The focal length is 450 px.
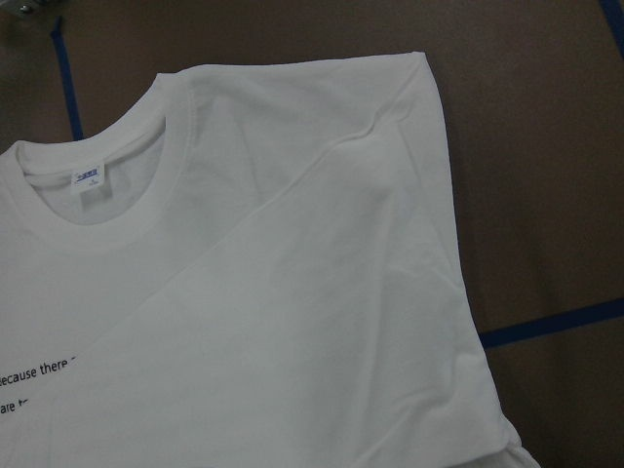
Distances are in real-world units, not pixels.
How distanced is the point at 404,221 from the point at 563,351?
0.402 feet

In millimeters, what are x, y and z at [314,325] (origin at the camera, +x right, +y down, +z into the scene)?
(1, 64, 310)

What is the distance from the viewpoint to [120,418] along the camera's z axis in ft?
1.14

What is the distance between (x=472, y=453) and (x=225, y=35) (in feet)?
1.12

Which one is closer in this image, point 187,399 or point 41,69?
point 187,399

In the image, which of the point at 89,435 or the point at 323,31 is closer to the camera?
the point at 323,31

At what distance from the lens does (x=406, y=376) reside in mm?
288

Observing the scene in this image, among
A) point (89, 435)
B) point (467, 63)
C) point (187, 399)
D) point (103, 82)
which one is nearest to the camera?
point (467, 63)

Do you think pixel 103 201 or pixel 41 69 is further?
pixel 41 69

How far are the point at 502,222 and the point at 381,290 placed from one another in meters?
0.09

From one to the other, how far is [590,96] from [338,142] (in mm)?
160

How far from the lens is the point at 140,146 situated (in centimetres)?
36.8

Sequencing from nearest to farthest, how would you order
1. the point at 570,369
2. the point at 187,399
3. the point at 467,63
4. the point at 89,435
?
the point at 570,369 < the point at 467,63 < the point at 187,399 < the point at 89,435

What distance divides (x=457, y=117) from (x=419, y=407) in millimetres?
189

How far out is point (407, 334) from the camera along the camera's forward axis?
29.0 cm

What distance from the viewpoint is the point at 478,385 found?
0.27 meters

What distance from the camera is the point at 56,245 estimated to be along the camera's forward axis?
38.3 centimetres

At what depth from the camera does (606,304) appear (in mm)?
265

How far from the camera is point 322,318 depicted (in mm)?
309

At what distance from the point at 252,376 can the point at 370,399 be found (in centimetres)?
8.4

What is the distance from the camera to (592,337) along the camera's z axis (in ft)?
0.87

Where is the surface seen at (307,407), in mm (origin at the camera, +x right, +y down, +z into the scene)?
(-4, 118, 303)

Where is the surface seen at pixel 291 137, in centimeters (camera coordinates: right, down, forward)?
(-1.6, -6.9, 33.0)
